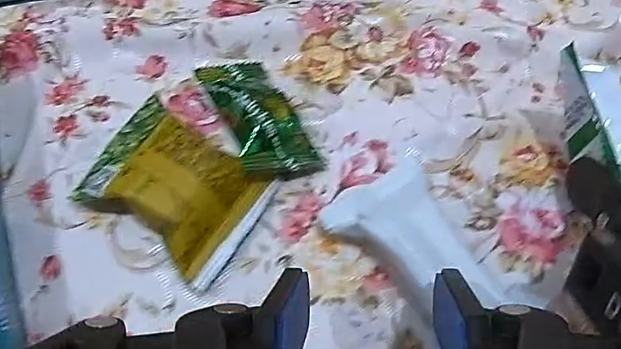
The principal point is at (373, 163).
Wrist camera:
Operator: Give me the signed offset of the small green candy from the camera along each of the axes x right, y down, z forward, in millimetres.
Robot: (-42, -9, 211)
